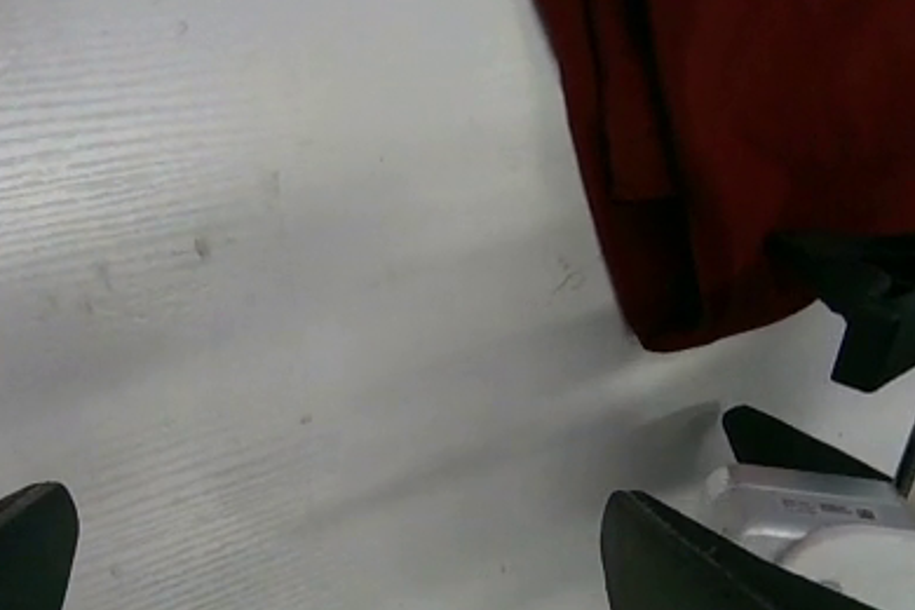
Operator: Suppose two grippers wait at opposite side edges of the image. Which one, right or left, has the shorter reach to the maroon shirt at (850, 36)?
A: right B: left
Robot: A
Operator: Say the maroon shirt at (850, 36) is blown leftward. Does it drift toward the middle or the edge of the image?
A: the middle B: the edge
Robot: A
